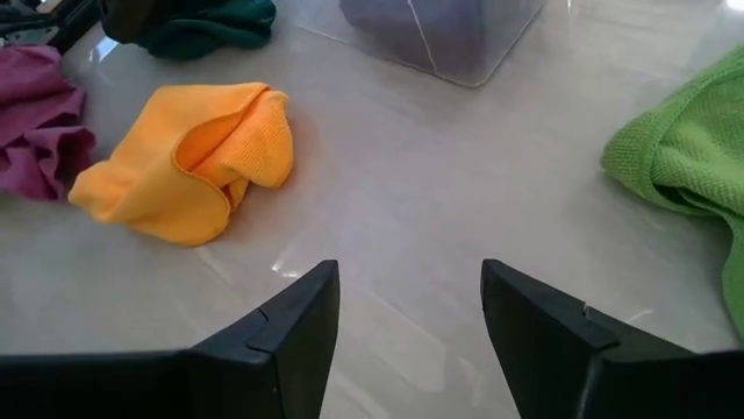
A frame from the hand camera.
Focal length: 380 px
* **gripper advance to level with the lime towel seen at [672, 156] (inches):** 3.5
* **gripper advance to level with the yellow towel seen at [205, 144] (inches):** 6.7
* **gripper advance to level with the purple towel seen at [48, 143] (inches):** 9.7
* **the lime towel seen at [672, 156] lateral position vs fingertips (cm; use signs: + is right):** +13.5
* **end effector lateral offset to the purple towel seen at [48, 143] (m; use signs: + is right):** -0.315
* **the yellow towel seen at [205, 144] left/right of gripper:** left
